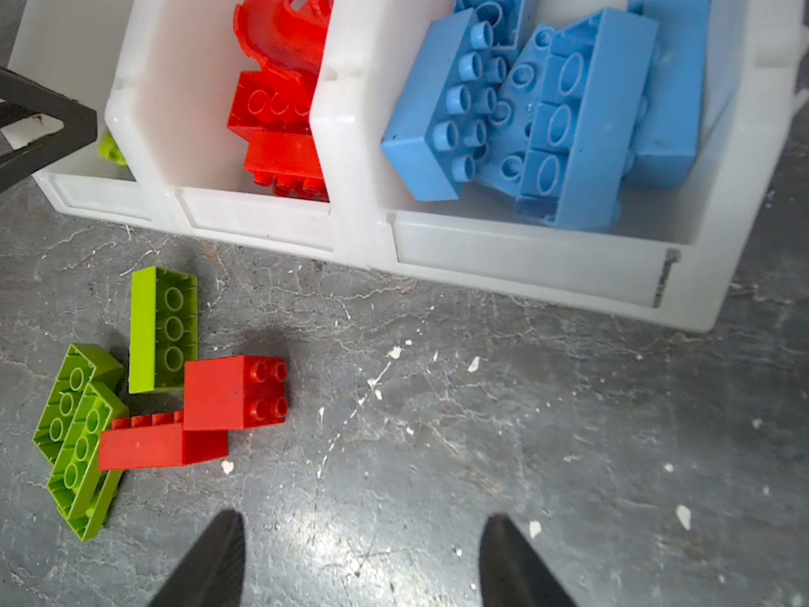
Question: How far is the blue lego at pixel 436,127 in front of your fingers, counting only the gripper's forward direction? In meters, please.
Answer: 0.10 meters

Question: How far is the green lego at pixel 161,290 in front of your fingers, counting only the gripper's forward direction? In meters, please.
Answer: 0.17 meters

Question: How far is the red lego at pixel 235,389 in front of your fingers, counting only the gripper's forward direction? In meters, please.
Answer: 0.11 meters

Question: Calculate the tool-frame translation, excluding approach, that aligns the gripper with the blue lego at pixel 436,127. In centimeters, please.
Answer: 2 centimeters to the right, then 6 centimeters up

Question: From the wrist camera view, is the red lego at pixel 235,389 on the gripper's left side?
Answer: yes

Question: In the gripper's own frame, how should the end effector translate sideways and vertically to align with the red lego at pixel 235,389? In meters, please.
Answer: 0.06 meters to the left, then 0.06 meters down

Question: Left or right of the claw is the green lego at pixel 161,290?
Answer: left

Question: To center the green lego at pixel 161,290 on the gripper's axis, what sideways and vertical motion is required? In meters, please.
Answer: 0.12 meters to the left, then 0.04 meters down

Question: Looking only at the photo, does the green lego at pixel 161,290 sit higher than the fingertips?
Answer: yes

